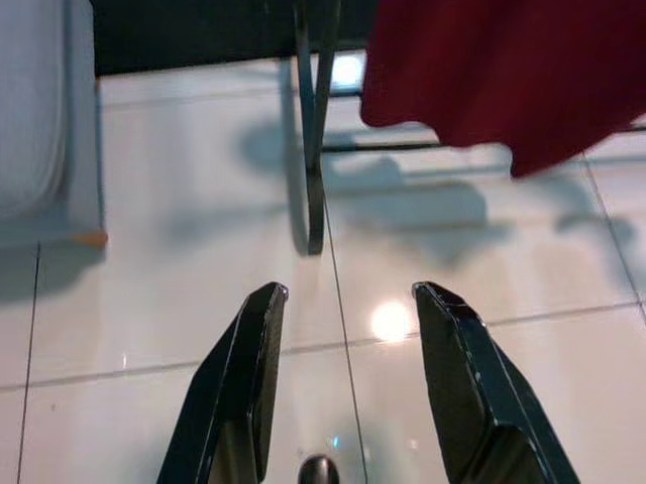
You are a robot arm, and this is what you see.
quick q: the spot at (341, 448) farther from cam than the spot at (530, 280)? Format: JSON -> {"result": false}
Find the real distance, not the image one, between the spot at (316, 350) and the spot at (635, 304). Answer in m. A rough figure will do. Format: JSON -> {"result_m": 0.62}
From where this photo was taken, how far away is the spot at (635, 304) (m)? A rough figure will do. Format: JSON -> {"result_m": 0.77}
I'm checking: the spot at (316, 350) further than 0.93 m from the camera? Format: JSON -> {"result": false}
